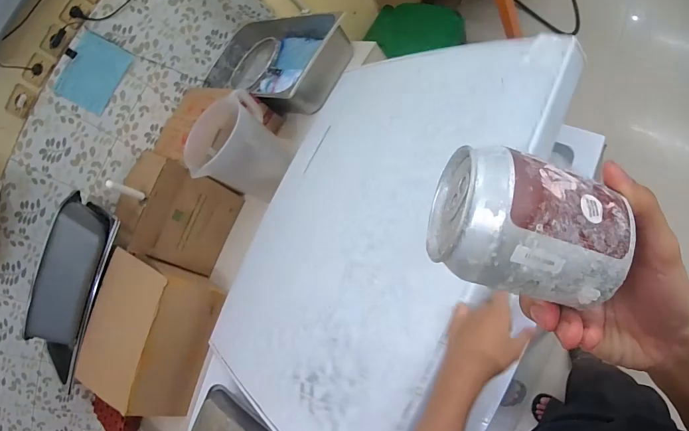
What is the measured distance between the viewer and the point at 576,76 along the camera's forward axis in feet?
1.83

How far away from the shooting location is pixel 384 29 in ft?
5.15

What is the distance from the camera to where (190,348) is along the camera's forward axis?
1018 millimetres

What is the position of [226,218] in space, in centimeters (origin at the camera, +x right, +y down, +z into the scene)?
(-34.2, 0.2, 115.3)

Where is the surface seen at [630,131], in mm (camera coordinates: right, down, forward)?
(1200, -415, 1432)

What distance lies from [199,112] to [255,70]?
12.17 inches

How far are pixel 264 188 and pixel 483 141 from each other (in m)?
0.72

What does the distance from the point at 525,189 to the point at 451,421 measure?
0.31 metres

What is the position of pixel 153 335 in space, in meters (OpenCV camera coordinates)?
(-0.490, 0.278, 0.921)

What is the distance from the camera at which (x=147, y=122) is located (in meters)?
1.23

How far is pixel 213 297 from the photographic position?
105.0 centimetres

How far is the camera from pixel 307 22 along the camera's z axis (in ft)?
4.17

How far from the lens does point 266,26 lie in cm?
136.4

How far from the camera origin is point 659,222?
0.547 ft

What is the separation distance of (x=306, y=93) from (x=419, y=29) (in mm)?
700

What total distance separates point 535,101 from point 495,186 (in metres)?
0.47

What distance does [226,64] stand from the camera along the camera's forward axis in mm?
1383
